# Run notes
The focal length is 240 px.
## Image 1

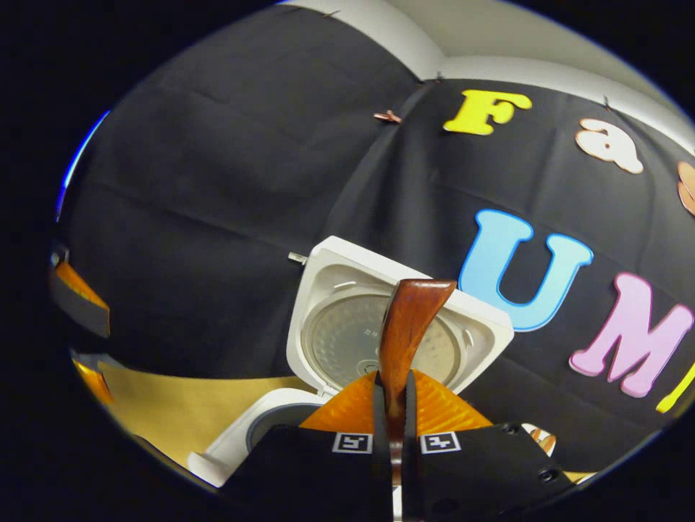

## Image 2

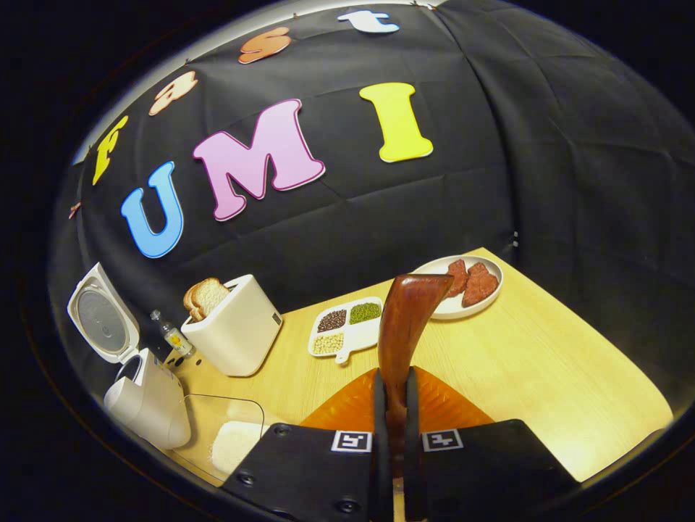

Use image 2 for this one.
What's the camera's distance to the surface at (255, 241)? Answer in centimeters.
64.1 cm.
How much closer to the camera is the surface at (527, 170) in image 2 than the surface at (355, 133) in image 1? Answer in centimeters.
27.2 cm.
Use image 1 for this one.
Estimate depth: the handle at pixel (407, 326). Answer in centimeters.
9.8 cm.
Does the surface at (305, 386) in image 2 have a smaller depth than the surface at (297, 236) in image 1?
Yes.
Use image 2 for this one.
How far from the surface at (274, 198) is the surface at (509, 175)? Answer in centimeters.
73.1 cm.
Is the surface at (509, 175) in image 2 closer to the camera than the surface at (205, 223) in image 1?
Yes.
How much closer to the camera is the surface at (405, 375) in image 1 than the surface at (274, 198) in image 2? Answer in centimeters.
49.3 cm.
